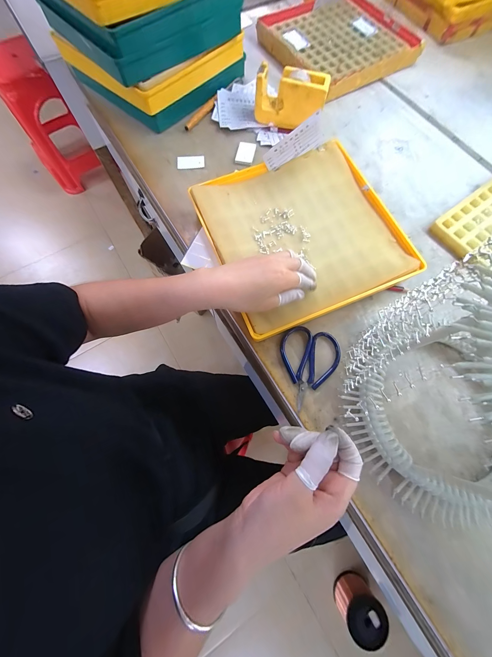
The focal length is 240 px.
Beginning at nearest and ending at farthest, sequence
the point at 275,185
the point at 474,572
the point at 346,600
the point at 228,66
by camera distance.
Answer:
the point at 474,572 < the point at 275,185 < the point at 228,66 < the point at 346,600

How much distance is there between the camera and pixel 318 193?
1.268ft

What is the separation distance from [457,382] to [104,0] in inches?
28.29

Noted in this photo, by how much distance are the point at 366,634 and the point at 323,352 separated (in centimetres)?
98.6

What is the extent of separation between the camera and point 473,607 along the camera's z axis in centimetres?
25.1

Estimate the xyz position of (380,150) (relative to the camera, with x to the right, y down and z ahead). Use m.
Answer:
(0.267, -0.352, 0.468)

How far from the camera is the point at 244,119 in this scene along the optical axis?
19.27 inches

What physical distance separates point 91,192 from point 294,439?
175.5 centimetres

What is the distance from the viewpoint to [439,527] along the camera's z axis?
0.869 ft

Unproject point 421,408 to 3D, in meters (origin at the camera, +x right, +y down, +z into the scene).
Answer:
(0.239, 0.109, 0.318)

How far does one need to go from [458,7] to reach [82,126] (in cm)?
96.6

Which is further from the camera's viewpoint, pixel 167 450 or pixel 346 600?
pixel 346 600

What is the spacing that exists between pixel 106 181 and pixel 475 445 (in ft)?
5.925

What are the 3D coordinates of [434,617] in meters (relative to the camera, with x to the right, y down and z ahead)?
(0.201, 0.307, 0.246)

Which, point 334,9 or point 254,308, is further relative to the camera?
point 334,9

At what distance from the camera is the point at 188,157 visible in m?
0.452

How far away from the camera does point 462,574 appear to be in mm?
262

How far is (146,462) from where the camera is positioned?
337 mm

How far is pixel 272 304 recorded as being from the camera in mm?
286

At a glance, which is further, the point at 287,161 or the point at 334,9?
the point at 334,9

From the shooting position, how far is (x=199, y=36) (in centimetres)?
42.2

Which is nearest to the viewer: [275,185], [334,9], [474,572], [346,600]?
[474,572]

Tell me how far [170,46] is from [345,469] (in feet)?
2.176
